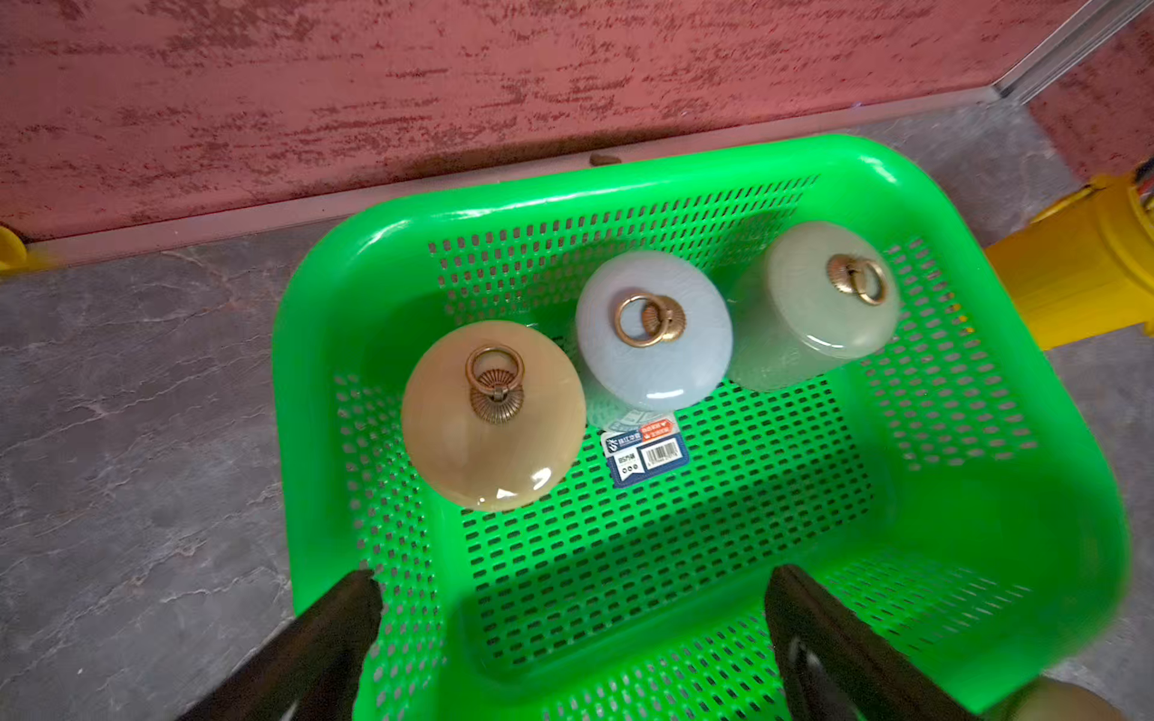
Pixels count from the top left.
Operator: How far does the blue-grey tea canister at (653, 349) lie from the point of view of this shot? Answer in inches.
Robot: ~7.4 in
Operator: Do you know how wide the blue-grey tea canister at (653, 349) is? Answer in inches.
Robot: ~3.1 in
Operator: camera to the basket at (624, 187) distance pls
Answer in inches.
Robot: ~8.4 in
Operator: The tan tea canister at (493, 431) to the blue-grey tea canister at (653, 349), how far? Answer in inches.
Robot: ~3.2 in
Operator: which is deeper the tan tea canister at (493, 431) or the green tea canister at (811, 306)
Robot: the green tea canister
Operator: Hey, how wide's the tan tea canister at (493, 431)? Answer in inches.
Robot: ~3.1 in
